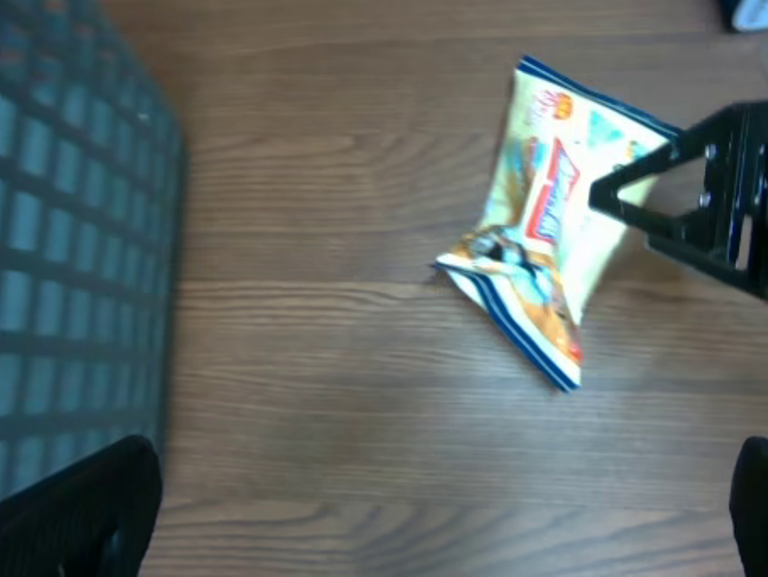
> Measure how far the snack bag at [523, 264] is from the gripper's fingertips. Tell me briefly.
Close to 27.1 cm.
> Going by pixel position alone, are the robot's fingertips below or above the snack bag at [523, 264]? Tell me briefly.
In the picture, the robot's fingertips are below the snack bag at [523, 264].
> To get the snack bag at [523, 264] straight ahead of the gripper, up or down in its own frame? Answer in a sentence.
It's down.
